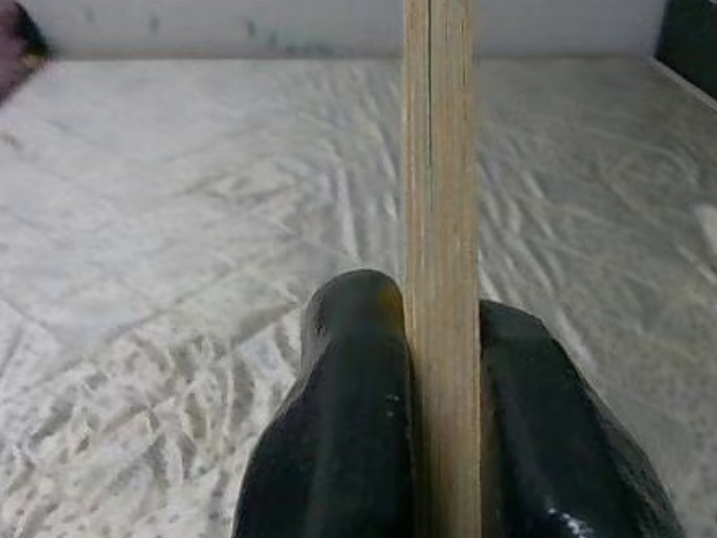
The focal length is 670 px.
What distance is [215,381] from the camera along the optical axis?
2.029ft

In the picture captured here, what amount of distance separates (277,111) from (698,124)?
72.3cm

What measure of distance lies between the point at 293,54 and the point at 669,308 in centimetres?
93.4

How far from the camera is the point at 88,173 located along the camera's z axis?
94.0 centimetres

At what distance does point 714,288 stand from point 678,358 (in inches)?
5.84

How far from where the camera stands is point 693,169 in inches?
38.65

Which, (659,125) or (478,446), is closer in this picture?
(478,446)

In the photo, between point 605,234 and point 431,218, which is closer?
point 431,218

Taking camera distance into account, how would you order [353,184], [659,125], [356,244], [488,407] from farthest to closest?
[659,125], [353,184], [356,244], [488,407]

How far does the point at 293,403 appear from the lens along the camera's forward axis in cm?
7.0

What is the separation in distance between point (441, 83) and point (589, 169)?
3.146 feet

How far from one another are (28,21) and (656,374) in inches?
48.20

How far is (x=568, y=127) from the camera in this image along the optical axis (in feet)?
3.603

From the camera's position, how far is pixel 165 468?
539mm

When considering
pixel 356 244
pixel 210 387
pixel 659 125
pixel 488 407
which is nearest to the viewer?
pixel 488 407

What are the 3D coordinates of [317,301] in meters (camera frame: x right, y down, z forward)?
(-0.006, 0.005, 0.094)

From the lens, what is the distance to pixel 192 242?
0.802 m

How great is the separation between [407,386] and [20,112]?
120.9cm

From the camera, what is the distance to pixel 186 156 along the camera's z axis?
984mm

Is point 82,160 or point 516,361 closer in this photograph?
point 516,361

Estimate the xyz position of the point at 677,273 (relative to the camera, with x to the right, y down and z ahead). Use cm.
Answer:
(37.9, 0.6, 77.2)

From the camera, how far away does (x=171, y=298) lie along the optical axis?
0.717 meters

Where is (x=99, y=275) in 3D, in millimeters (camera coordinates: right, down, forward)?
(-289, 7, 750)
